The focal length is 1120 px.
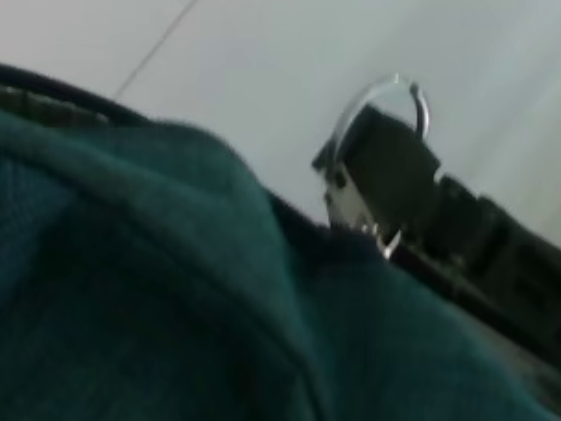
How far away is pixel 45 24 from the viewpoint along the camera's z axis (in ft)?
1.98

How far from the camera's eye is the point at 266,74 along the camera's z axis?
78.7 cm

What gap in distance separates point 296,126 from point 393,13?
0.380ft

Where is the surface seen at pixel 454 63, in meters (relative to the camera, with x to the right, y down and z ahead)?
(0.157, -0.133, 1.006)

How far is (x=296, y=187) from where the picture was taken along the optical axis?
922 mm

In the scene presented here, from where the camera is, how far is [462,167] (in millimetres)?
1183

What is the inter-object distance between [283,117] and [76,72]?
226 mm

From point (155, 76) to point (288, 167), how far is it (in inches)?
8.54

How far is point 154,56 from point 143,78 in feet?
0.05

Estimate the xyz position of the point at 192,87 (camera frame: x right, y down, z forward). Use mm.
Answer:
(-56, -79, 734)

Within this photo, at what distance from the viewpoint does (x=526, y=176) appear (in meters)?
1.38

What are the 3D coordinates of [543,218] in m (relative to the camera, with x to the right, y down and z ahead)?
(0.372, 0.012, 1.569)

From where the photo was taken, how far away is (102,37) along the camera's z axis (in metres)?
0.64

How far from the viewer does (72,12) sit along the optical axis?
24.15 inches

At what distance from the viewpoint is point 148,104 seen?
0.71 metres

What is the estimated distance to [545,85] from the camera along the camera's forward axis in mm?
1224
